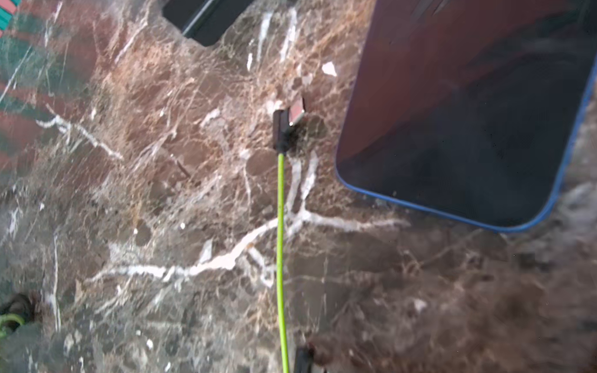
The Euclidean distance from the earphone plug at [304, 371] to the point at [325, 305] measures 2.4cm.
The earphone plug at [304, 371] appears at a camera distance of 10.7cm.
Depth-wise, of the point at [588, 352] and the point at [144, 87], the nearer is the point at [588, 352].
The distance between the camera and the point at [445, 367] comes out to 8.3cm.
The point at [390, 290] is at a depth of 9.8cm.
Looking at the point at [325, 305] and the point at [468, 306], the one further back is the point at [325, 305].
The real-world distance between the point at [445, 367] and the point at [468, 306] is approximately 2.0cm.
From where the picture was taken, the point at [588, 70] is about 7.2cm away.
